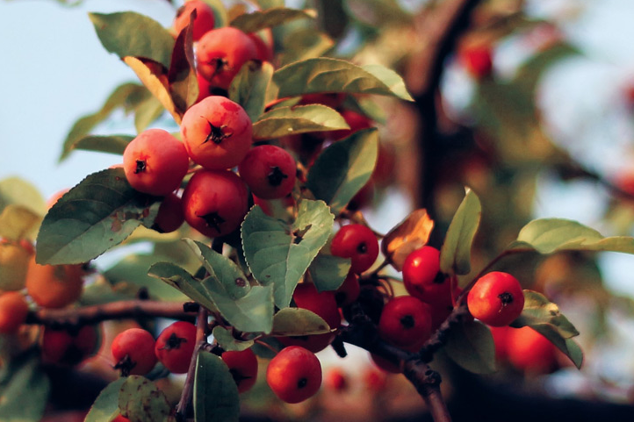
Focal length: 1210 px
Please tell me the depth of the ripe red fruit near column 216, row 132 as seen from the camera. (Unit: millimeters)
Approx. 232 millimeters
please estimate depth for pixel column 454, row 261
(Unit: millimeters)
Approx. 250 millimeters
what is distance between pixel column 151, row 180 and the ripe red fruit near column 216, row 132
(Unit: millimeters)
Approx. 16 millimeters
